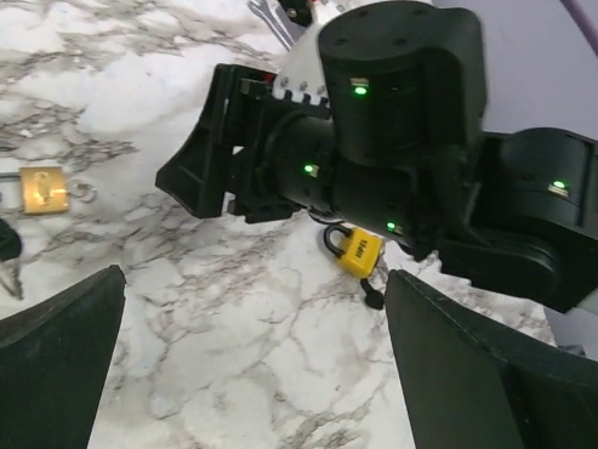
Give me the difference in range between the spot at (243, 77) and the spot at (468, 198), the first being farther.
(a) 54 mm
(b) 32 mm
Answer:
(a) 54 mm
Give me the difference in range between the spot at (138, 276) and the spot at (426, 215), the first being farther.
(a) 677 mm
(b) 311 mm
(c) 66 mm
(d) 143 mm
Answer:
(d) 143 mm
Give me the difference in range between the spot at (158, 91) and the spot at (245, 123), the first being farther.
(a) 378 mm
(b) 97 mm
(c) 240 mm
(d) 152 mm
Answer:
(d) 152 mm
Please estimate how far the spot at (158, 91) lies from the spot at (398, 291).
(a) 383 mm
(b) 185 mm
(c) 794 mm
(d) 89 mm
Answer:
(a) 383 mm
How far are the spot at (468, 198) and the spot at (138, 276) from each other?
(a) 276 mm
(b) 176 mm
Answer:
(a) 276 mm
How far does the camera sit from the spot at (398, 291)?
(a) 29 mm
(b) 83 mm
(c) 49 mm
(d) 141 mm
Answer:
(d) 141 mm
